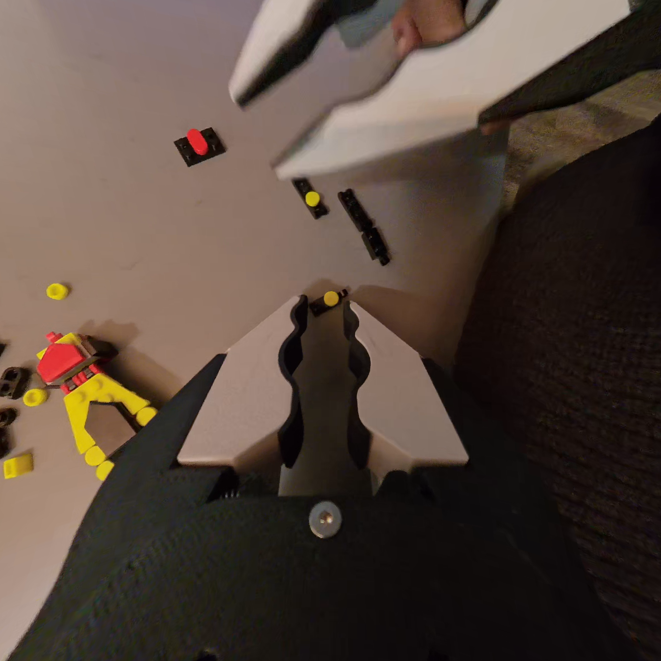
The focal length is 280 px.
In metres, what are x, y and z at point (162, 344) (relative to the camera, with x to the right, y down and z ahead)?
(-0.086, 0.007, 0.142)

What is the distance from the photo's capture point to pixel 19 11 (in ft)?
0.55

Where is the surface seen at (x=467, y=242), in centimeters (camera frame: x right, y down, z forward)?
(8.5, -5.5, 17.2)

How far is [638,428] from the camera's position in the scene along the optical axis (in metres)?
0.09

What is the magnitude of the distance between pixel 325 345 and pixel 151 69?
20.2 cm

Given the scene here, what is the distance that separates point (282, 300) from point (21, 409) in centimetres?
13.2

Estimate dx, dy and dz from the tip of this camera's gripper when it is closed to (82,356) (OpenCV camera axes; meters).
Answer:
(-0.108, 0.026, -0.032)

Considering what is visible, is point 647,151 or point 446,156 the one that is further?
point 446,156

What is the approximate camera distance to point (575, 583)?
0.05 metres

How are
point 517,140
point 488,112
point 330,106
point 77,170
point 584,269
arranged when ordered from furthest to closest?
1. point 517,140
2. point 330,106
3. point 77,170
4. point 584,269
5. point 488,112

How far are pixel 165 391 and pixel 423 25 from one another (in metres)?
0.20

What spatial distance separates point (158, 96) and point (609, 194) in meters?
0.25

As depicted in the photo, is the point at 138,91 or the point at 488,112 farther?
the point at 138,91

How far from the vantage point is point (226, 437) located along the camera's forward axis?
6.9cm

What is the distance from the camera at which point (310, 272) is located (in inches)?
6.22

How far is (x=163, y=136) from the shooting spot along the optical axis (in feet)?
0.54

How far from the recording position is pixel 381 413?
0.07 metres

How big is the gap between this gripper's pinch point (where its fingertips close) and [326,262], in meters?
0.03

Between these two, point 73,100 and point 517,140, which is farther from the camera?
point 517,140

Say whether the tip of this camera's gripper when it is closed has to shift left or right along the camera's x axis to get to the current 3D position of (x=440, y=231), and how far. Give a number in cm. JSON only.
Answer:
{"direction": "right", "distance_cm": 6.8}

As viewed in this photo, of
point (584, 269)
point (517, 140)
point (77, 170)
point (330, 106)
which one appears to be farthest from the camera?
point (517, 140)

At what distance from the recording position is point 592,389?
0.321ft

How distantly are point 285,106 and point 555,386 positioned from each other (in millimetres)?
211

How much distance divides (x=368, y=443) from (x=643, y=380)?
0.321 feet

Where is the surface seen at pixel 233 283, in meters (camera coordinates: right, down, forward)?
(-0.053, -0.026, 0.152)

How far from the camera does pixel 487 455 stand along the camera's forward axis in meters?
0.07

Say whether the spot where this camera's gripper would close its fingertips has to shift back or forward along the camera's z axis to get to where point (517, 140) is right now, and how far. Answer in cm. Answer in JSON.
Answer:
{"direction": "forward", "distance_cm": 5.5}
